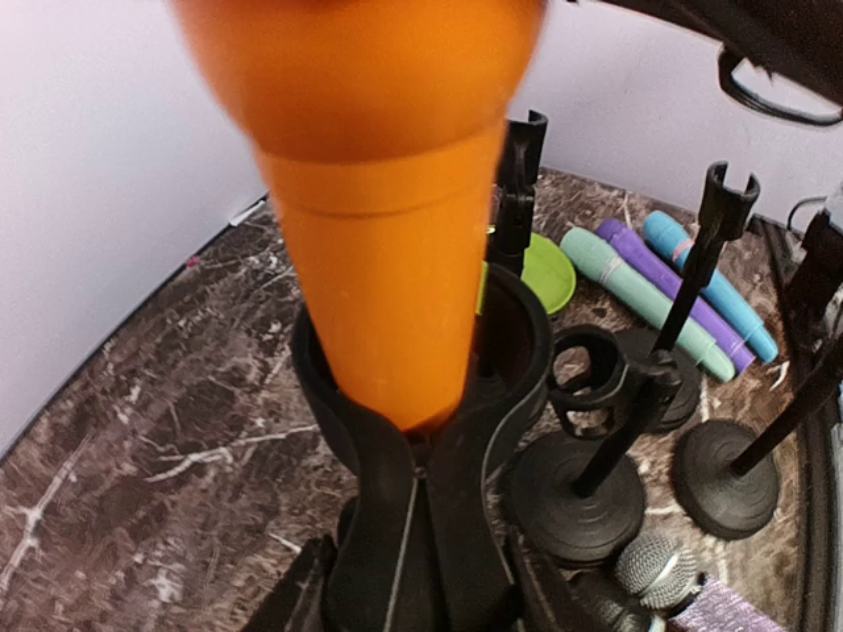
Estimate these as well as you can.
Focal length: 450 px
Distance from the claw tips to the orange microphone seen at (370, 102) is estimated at 9 centimetres.
